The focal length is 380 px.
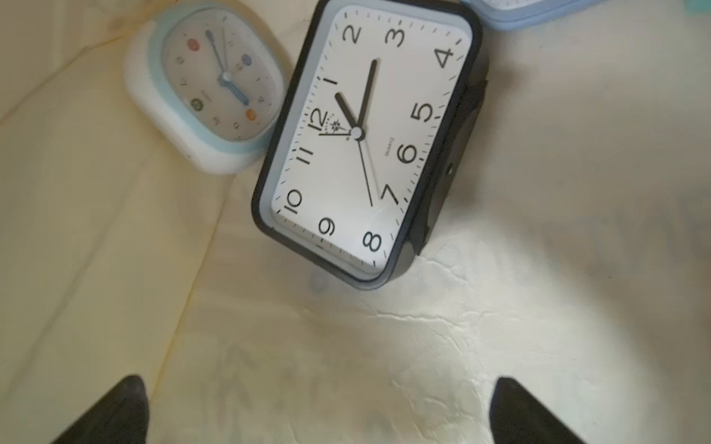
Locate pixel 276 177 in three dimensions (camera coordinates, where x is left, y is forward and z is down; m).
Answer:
(0.051, 0.235, -0.027)

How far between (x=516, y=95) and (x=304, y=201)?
135 mm

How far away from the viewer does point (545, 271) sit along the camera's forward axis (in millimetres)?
214

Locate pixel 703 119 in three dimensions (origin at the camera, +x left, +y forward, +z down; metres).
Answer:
(-0.157, 0.185, -0.044)

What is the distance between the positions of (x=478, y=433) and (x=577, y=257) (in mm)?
104

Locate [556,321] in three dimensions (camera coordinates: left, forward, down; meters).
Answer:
(-0.102, 0.212, 0.047)

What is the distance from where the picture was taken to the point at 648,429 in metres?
0.196

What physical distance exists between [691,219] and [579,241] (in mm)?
44

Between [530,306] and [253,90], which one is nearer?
[530,306]

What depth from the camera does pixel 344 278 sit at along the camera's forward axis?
0.719 ft

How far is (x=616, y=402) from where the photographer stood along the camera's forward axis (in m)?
0.201

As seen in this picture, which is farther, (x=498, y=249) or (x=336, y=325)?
(x=336, y=325)

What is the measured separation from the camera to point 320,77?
0.224m

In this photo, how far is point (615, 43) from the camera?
0.198 metres

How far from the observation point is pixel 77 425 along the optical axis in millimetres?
74

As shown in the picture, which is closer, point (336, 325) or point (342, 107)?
point (342, 107)

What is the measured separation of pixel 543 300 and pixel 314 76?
0.173 metres

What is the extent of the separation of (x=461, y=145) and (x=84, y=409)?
0.933ft

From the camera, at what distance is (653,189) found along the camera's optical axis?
7.62 inches

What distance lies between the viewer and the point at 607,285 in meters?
0.202

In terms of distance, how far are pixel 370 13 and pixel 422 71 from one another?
0.046 meters
